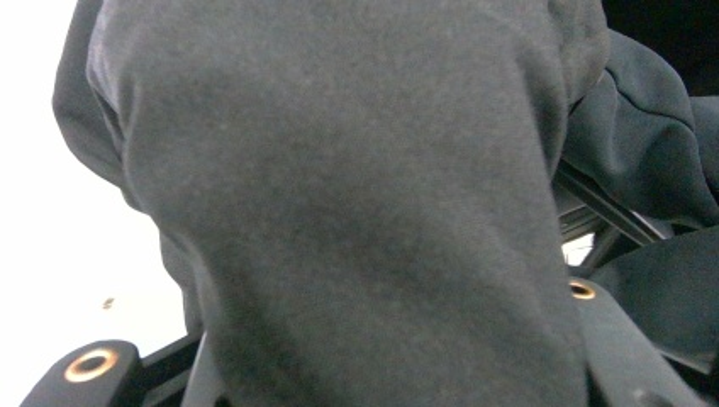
Query: I'd like to know which is nearer the camera: the dark cloth at <339, 211> or the surface at <48, 256>.
Result: the dark cloth at <339, 211>
Query: How far is the surface at <27, 331> from where the picture was taken?
Result: 210 mm
Query: the depth at the surface at <78, 177>?
Result: 253 mm
Query: Give me the depth of the surface at <436, 56>.
Result: 65 mm
